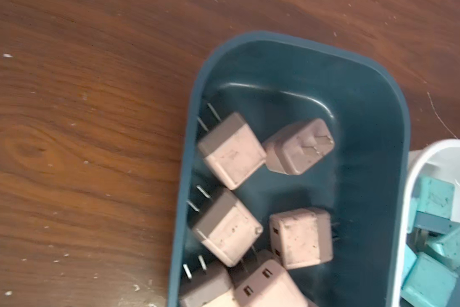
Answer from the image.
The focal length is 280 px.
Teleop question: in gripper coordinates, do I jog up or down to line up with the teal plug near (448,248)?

down

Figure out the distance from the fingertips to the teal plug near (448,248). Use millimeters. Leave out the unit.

279

